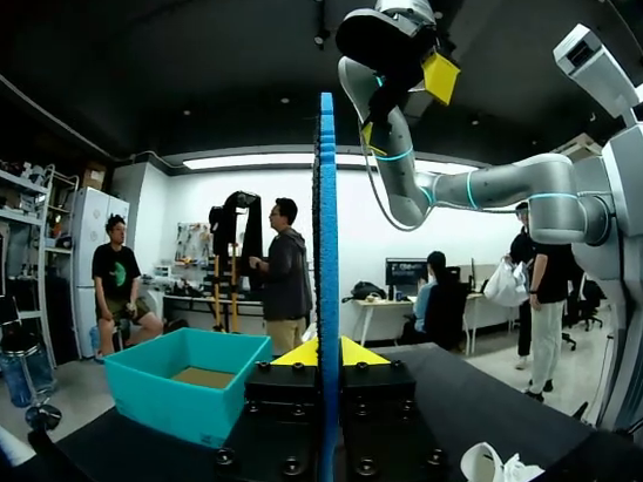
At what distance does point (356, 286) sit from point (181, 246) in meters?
2.579

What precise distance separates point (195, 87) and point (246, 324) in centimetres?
323.1

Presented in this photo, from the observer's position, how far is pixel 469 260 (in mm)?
3228

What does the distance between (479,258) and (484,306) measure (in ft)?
2.457

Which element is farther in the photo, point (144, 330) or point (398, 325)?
point (398, 325)

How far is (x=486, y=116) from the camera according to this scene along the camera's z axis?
2769mm

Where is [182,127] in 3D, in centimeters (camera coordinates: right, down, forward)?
(-210.6, -170.9, 302.4)

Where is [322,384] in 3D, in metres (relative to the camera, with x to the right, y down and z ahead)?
(0.000, 0.047, 0.073)

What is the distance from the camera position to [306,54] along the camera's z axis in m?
2.099

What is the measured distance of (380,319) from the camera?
3162 mm

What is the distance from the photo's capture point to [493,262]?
3217 mm

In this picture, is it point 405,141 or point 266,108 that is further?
point 266,108

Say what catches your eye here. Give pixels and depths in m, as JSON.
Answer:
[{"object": "insole", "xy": [329, 249], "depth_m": 0.072}]

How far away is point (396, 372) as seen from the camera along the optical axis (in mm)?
71

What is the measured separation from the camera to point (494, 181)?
428 mm

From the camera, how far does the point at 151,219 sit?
300.7 cm

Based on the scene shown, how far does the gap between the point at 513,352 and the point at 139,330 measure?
413.3 centimetres

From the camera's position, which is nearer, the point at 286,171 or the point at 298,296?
the point at 298,296
